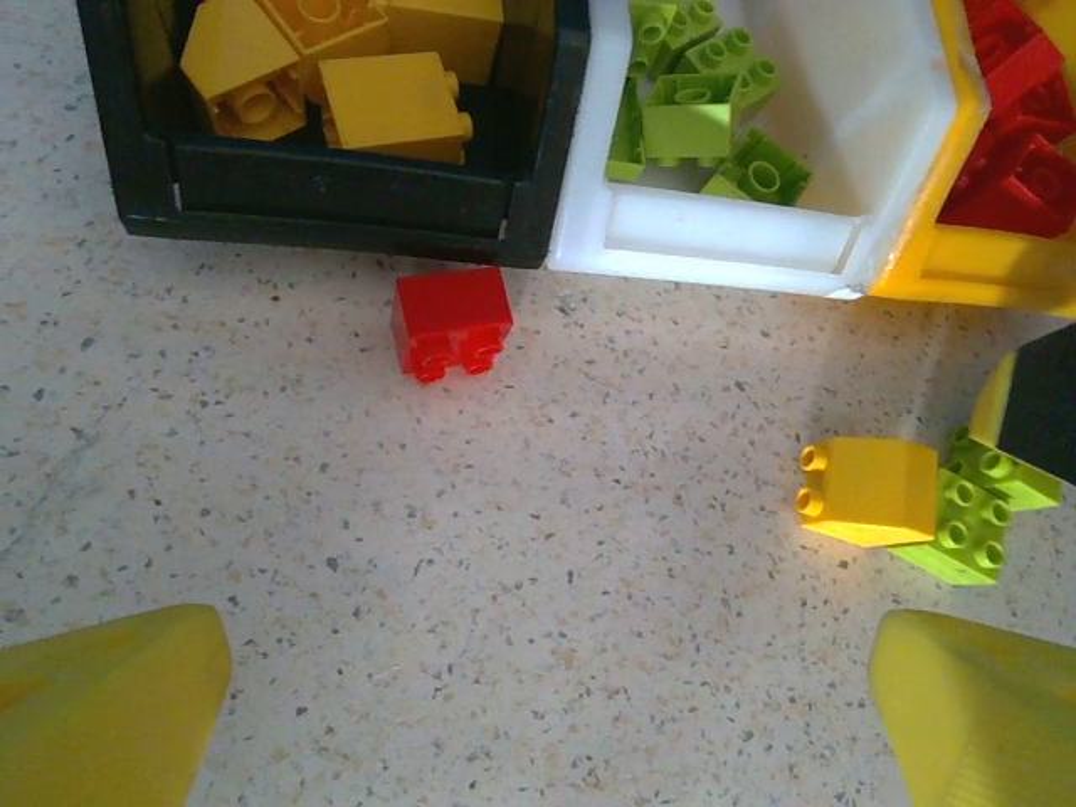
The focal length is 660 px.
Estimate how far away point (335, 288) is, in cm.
21.5
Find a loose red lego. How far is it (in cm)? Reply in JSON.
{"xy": [451, 323], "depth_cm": 18.9}
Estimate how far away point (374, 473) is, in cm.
20.2
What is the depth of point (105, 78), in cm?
15.5
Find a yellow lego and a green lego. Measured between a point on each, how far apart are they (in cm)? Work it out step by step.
Yellow lego: pixel (868, 491), depth ≈ 21.9 cm
Green lego: pixel (979, 516), depth ≈ 23.3 cm
Gap across the image ≈ 4.8 cm
Depth gap = 23.3 − 21.9 = 1.4 cm
Distance = √(gap across the image² + depth gap²) = √(4.8² + 1.4²) = 5.0 cm
